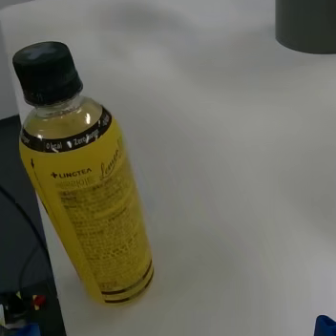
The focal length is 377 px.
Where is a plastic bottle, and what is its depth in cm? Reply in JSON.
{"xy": [88, 200], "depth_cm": 22.7}
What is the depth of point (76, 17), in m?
0.812
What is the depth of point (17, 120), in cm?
193.7
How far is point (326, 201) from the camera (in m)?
0.384
